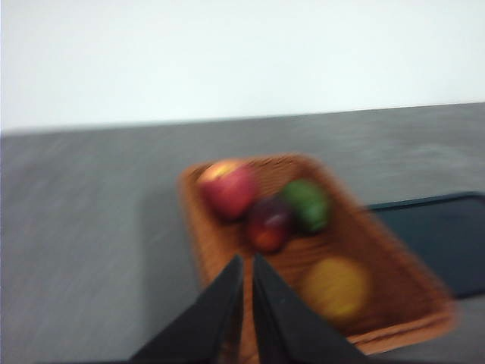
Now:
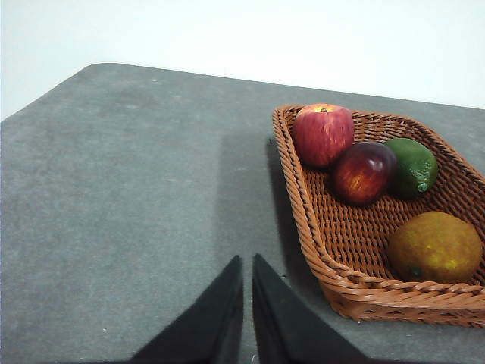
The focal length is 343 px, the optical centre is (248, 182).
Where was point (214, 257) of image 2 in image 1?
hidden
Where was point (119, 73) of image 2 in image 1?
[16, 144]
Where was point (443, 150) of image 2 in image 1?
[330, 187]
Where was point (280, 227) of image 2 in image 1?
hidden
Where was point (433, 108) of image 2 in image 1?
[327, 119]
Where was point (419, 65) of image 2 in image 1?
[308, 84]
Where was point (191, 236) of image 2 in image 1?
[122, 330]
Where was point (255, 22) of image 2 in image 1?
[150, 69]
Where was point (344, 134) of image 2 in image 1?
[247, 190]
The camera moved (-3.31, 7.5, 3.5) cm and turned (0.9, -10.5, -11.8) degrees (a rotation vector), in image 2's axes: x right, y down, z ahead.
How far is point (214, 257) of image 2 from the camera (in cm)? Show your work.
In image 1: hidden, so can't triangulate
Depth ≈ 28.6 cm
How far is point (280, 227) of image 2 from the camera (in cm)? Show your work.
In image 1: hidden, so can't triangulate
Depth ≈ 33.0 cm
